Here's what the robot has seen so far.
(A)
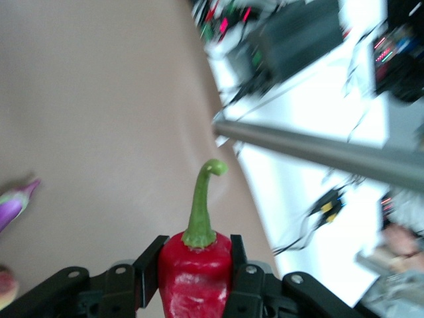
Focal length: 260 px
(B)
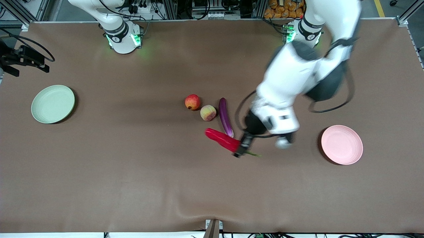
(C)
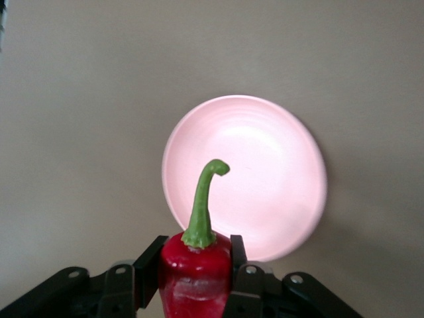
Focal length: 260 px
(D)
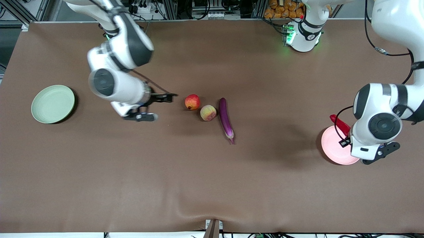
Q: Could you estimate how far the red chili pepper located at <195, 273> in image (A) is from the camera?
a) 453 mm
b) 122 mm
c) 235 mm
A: b) 122 mm
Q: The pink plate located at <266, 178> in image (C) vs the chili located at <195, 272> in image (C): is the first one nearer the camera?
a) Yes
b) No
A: b) No
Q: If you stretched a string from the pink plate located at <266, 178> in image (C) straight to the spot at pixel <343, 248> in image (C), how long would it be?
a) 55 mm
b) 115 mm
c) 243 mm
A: b) 115 mm
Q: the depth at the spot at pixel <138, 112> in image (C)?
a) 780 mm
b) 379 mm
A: b) 379 mm
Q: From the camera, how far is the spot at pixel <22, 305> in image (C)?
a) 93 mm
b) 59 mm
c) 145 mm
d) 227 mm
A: a) 93 mm
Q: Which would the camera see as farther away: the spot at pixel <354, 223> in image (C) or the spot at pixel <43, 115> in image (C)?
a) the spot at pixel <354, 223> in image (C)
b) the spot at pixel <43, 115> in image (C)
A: b) the spot at pixel <43, 115> in image (C)
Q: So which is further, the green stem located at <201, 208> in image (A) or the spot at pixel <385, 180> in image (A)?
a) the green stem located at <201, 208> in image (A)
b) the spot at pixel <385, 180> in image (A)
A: b) the spot at pixel <385, 180> in image (A)
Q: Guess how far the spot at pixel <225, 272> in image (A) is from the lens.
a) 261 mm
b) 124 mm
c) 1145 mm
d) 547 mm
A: b) 124 mm
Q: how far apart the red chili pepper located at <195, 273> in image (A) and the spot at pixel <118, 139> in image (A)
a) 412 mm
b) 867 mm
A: a) 412 mm
